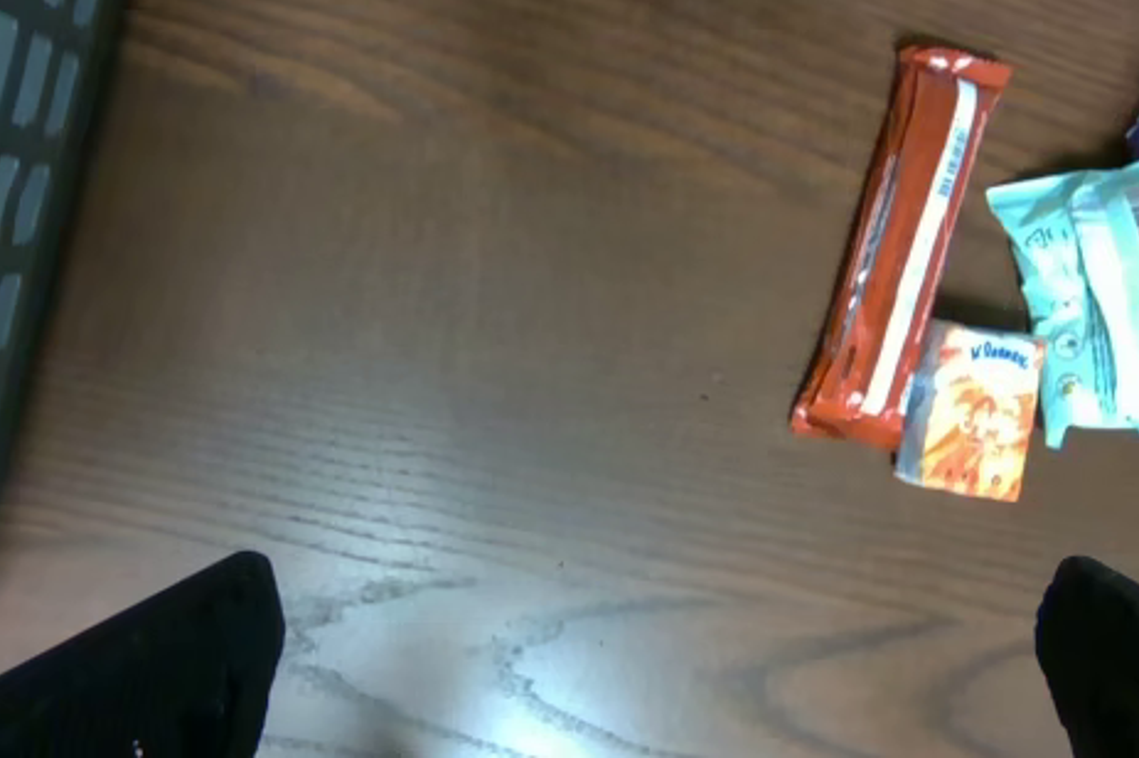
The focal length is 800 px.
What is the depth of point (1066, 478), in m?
0.389
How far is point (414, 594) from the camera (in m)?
0.332
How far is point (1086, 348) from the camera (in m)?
0.353
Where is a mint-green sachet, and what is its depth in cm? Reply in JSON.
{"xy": [1095, 220], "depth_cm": 34.3}
